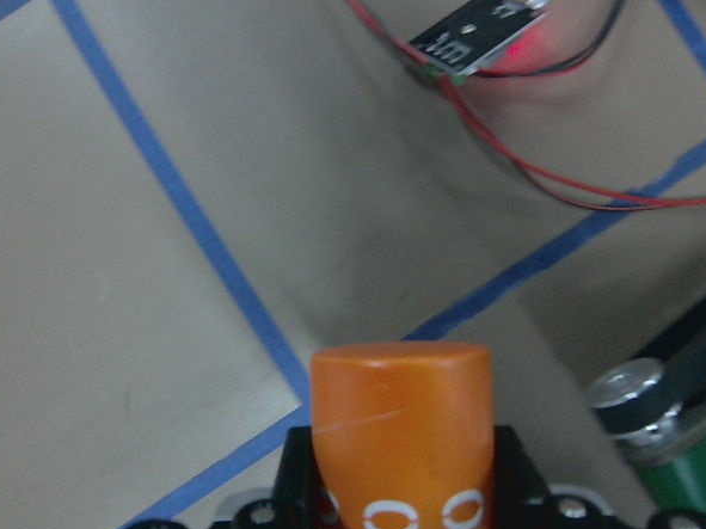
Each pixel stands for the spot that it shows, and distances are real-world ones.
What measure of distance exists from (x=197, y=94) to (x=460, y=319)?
0.531ft

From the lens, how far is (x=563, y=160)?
25.1 centimetres

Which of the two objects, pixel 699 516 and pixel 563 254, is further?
pixel 563 254

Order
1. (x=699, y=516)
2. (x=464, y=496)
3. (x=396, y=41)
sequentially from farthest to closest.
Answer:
(x=396, y=41) → (x=464, y=496) → (x=699, y=516)

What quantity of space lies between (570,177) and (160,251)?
19.3 cm

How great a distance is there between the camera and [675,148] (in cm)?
25.1

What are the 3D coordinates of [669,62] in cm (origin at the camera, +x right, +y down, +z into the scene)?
(14.6, -9.3, 25.2)

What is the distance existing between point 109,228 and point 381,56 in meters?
0.152

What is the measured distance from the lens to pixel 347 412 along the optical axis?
0.132 meters

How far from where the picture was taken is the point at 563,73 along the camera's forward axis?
0.825 feet

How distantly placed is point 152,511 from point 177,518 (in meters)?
0.013

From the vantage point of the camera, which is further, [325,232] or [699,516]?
[325,232]

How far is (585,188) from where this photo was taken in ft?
0.817

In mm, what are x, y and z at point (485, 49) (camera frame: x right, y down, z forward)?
(54, -88, 225)

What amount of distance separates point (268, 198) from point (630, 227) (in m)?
0.166

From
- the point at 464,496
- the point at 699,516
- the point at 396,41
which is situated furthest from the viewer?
the point at 396,41

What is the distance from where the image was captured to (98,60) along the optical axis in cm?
26.0

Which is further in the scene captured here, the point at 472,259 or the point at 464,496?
the point at 472,259

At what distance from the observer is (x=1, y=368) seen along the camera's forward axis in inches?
10.29

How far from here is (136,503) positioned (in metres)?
0.260

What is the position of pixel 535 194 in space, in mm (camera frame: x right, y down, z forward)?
(85, -33, 255)

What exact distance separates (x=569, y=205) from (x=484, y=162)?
0.043m

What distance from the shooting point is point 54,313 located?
26.2 cm
